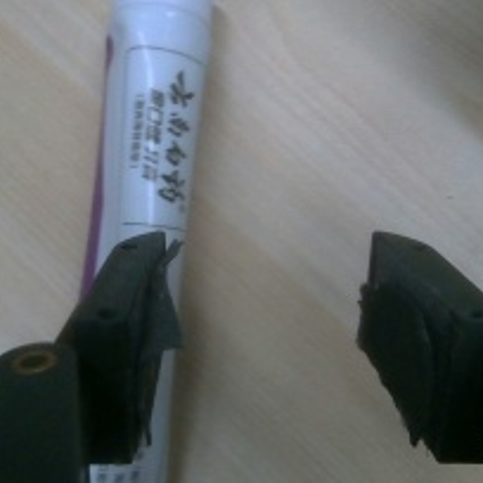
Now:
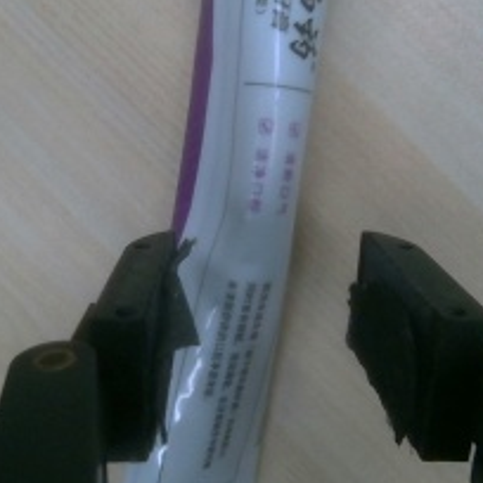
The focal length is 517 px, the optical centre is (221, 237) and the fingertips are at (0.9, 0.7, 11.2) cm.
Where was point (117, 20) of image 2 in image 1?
[30, 172]
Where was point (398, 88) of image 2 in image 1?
[270, 225]
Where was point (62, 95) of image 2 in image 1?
out of view
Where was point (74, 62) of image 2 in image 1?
out of view
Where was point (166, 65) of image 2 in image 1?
[72, 209]
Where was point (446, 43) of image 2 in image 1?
[305, 188]
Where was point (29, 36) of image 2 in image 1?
out of view
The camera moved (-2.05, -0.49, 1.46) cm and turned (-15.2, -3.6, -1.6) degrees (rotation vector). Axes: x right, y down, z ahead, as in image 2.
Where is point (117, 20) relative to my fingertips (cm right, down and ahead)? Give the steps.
Same point in image 1: (30, 172)
Lens distortion: small
Corrected for the turn = (30, 172) rotated by (15.2, 3.6, 1.6) degrees = (58, 22)
Disparity in x = 58 - 117 = -59 px
Pixels from centre = 58 - 221 = -163 px
Depth = (focal length * move right - pixels from centre * move ahead) / disparity = (517 * (-2.05) - (-163) * 1.46) / (-59) = (-1059.85 - (-237.98)) / (-59) = -821.87 / (-59) = 13.9 cm
Right of the camera = (x - centre x) * depth / focal length = (117 - 221) * 13.9 / 517 = -2.8 cm
Down from the camera = (y - centre y) * depth / focal length = (20 - 237) * 13.9 / 517 = -5.8 cm
From the fingertips = (right, down, depth) - fingertips = (-2.8, -5.8, 13.9) - (0.9, 0.7, 11.2) = (-3.7, -6.5, 2.7) cm
Between the fingers? no
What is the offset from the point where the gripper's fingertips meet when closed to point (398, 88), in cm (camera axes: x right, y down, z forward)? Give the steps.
Same point in image 1: (270, 225)
Lens distortion: small
Corrected for the turn = (270, 225) rotated by (15.2, 3.6, 1.6) degrees = (308, 85)
Disparity in x = 308 - 398 = -90 px
Pixels from centre = 308 - 221 = 87 px
Depth = (focal length * move right - pixels from centre * move ahead) / disparity = (517 * (-2.05) - 87 * 1.46) / (-90) = (-1059.85 - 127.02) / (-90) = -1186.87 / (-90) = 13.2 cm
Right of the camera = (x - centre x) * depth / focal length = (398 - 221) * 13.2 / 517 = 4.5 cm
Down from the camera = (y - centre y) * depth / focal length = (88 - 237) * 13.2 / 517 = -3.8 cm
From the fingertips = (right, down, depth) - fingertips = (4.5, -3.8, 13.2) - (0.9, 0.7, 11.2) = (3.6, -4.5, 2.0) cm
Between the fingers? no
